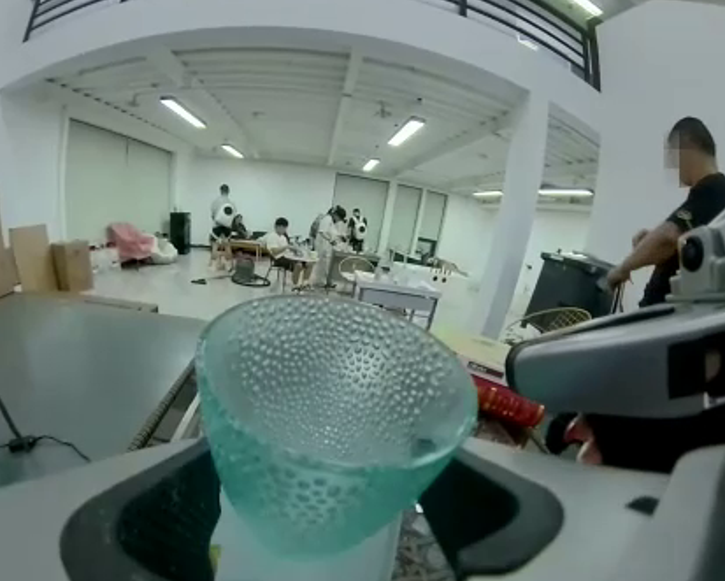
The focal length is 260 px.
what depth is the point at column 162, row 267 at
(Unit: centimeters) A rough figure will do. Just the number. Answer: 405
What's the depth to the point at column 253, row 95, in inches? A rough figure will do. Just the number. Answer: 120
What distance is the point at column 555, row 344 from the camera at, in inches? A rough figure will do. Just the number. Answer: 4
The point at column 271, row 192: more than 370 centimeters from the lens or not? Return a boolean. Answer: True
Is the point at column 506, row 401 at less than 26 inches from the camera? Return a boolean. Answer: True
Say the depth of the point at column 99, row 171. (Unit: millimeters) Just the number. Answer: 2896
